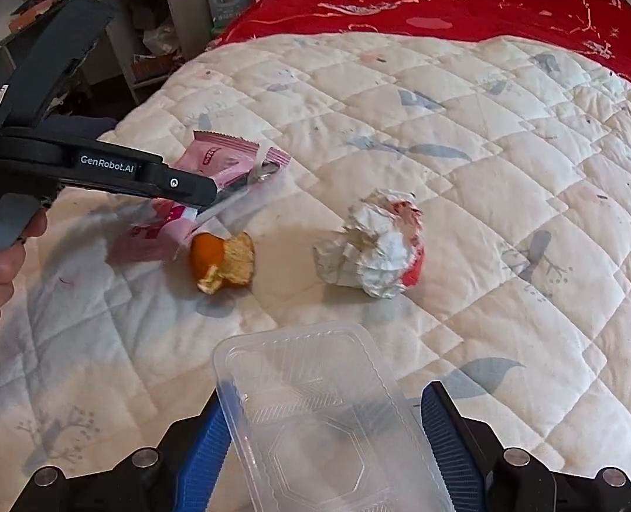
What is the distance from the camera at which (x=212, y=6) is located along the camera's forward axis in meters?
1.407

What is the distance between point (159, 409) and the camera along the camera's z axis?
0.159 m

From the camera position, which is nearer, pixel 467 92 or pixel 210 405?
pixel 210 405

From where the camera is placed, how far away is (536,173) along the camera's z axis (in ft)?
0.832

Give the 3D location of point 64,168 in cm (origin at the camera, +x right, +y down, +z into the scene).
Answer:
(-10.8, -4.1, 12.5)

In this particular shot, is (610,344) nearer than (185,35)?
Yes

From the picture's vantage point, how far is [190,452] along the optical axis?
0.075m

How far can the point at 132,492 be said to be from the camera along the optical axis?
0.190ft

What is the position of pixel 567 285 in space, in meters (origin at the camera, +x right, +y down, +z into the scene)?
(0.154, 0.014, 0.182)

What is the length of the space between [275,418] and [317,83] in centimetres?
34.8

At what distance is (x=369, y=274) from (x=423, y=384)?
0.183ft

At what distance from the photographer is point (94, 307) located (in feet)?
0.645

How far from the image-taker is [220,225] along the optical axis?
0.797 feet

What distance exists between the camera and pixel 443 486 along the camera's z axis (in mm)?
108

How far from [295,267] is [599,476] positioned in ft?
0.605

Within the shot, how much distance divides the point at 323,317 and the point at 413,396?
0.213 ft

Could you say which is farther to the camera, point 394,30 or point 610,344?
point 394,30
